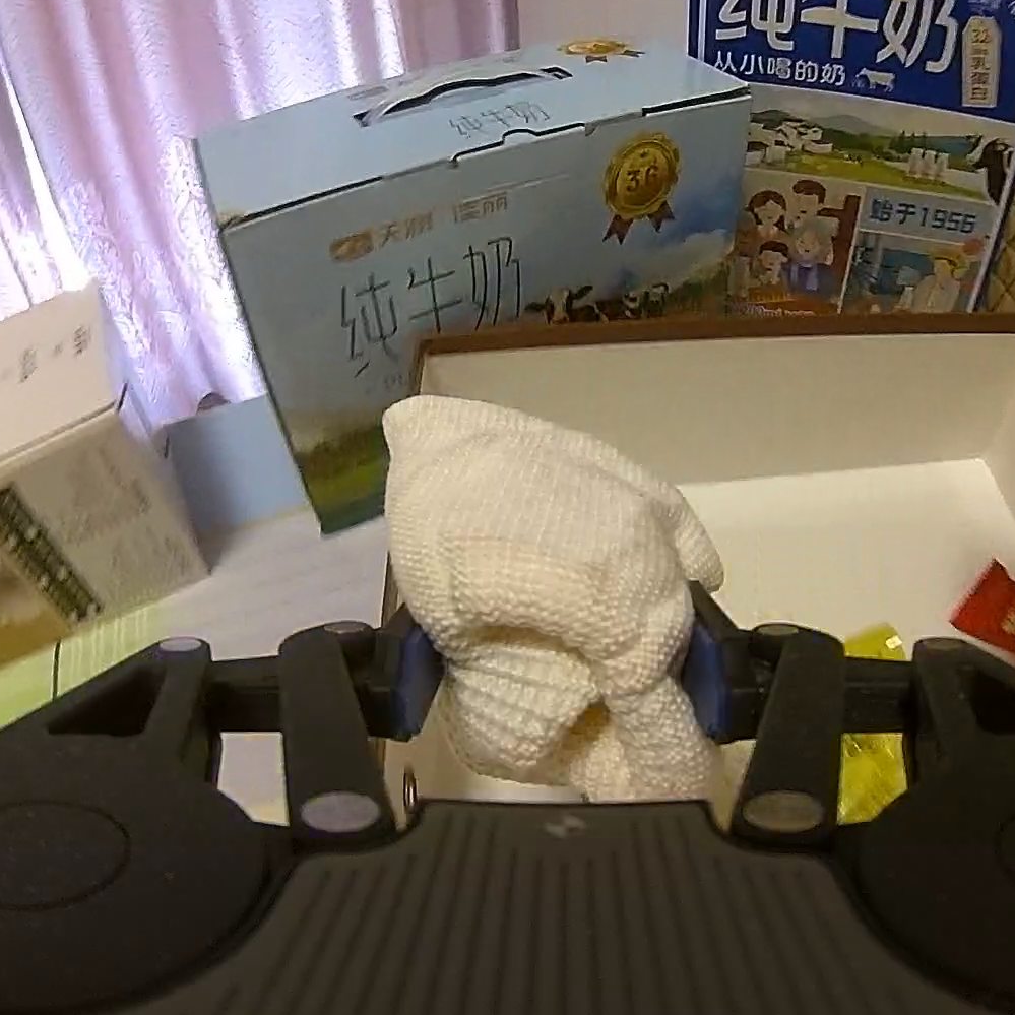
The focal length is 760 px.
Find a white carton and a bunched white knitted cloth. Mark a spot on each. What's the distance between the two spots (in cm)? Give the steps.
White carton: at (6, 488), depth ≈ 28.7 cm
Bunched white knitted cloth: at (555, 569), depth ≈ 12.3 cm
Difference across the image ≈ 26.3 cm
Depth difference = 28.7 − 12.3 = 16.4 cm
Straight-line distance = √(difference across the image² + depth difference²) = √(26.3² + 16.4²) = 31.0 cm
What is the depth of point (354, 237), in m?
0.314
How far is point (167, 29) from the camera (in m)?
0.986
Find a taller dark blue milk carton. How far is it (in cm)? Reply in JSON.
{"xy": [870, 71], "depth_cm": 40.0}
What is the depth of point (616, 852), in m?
0.055
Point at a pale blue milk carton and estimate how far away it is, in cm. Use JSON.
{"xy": [473, 254], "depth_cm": 35.2}
